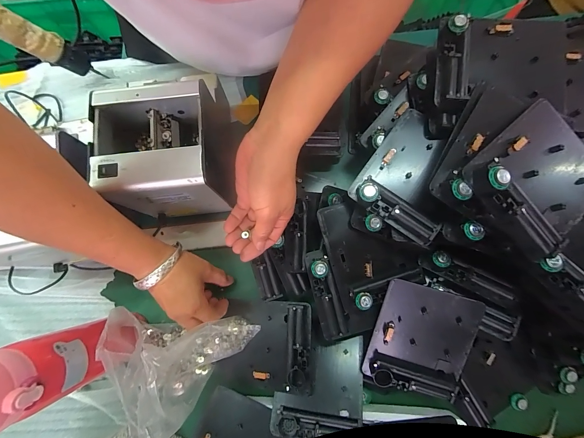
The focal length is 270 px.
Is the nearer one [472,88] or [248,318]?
[472,88]

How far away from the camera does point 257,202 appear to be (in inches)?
10.43

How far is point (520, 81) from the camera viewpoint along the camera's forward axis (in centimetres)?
29.9

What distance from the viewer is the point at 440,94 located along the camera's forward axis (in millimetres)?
303

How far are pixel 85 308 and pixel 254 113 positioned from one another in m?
0.403

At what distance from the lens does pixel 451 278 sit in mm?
331

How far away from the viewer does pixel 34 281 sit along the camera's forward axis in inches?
16.40

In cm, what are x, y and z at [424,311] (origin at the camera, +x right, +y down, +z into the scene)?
(15.9, 11.0, 32.6)

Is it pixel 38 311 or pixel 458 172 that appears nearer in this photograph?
pixel 458 172

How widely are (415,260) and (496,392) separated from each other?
21.5 centimetres

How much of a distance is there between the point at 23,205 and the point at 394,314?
0.368 meters

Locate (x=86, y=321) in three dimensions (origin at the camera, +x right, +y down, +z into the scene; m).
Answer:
(-0.308, 0.154, 0.410)

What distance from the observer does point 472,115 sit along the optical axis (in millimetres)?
277

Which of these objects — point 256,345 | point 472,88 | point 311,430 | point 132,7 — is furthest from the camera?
point 256,345

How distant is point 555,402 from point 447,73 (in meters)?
0.441

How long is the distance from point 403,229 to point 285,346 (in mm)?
210

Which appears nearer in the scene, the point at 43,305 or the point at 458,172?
the point at 458,172

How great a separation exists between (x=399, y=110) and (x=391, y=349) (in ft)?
0.997

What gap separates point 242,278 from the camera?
0.411m

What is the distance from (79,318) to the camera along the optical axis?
412 mm

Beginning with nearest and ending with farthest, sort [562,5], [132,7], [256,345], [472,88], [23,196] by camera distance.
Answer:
[23,196], [132,7], [472,88], [256,345], [562,5]

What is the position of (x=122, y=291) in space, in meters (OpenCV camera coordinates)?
(-0.254, 0.109, 0.410)

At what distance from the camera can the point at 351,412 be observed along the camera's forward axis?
1.110ft
